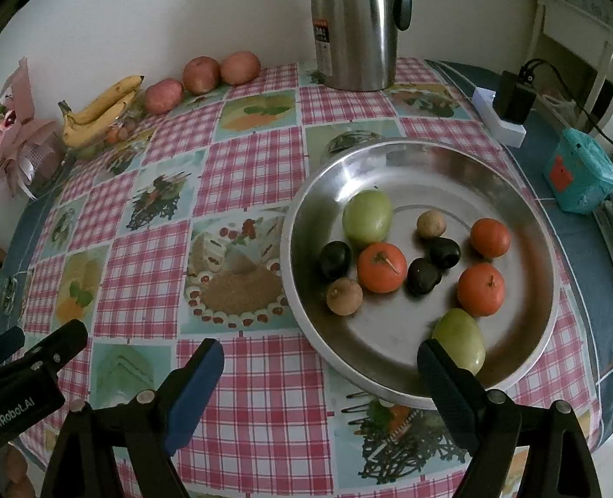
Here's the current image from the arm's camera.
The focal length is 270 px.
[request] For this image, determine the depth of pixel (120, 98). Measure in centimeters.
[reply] About 37.4 cm
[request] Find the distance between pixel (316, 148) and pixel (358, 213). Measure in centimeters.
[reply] About 13.1 cm
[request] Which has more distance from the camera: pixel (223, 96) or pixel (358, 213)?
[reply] Pixel (223, 96)
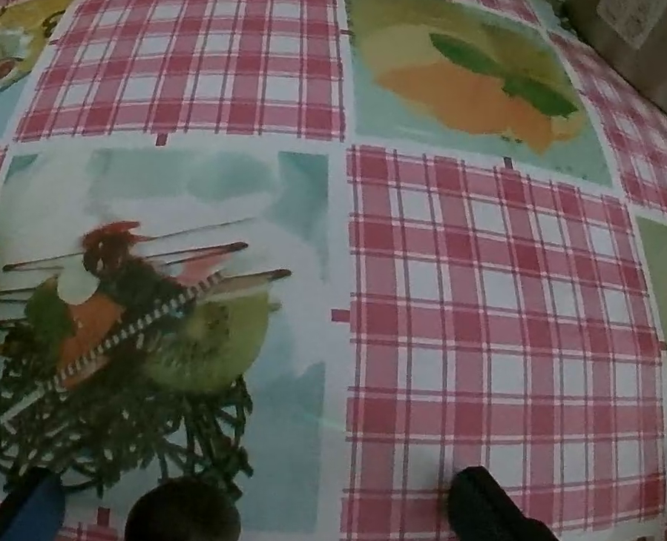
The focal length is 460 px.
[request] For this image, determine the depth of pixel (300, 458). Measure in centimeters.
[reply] About 10.8 cm
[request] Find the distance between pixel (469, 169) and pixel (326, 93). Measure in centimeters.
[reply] About 5.8 cm
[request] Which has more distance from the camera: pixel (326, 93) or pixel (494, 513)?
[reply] Pixel (326, 93)
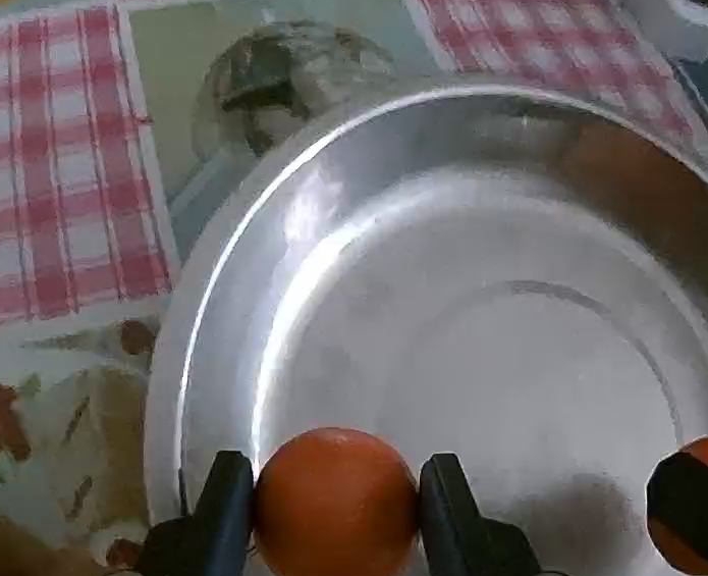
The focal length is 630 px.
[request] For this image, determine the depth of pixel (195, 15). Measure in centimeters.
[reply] About 21.9 cm
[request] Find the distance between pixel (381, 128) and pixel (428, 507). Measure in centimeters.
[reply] About 11.3 cm
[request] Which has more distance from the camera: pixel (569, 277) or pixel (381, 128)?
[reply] Pixel (569, 277)
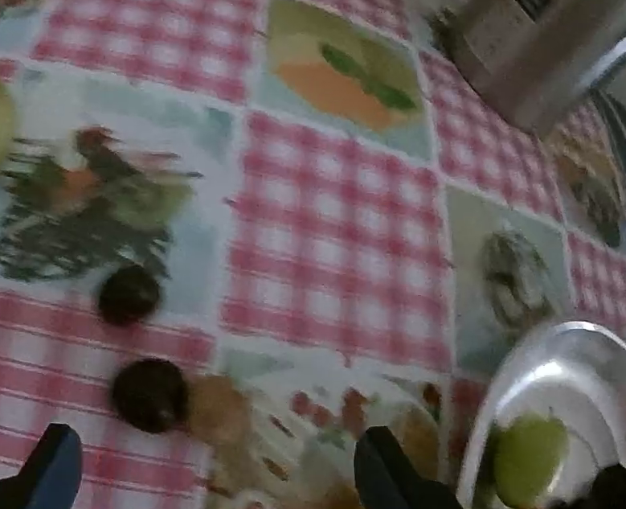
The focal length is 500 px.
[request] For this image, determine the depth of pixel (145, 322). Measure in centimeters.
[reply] About 19.1 cm
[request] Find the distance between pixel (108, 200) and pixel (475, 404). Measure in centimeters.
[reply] About 20.9 cm
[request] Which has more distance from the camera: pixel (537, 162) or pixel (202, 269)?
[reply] Pixel (537, 162)
